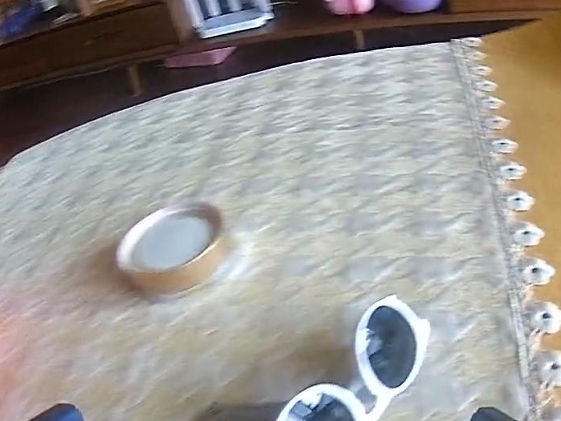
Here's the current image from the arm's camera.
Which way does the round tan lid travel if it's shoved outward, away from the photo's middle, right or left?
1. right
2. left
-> 2
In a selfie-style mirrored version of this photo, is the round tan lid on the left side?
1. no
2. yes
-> 1
